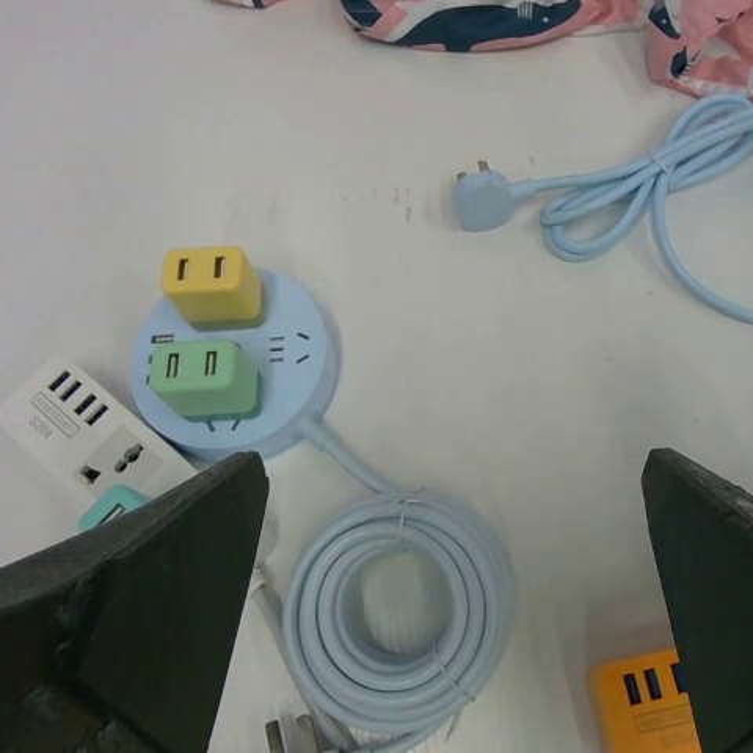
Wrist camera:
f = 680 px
I need the approach-axis distance from the fingertips to the socket at [66, 419].

The socket at [66, 419]: 128 mm.

Left/right offset of the green plug at [200, 372] with respect to the end effector?

Around 119 mm to the left.

How far forward is the green plug at [200, 372], measured from the fingertips along where the gripper points?

Roughly 122 mm.

Is the socket at [66, 419] sitting left or right of the fingertips?

Confirmed: left.

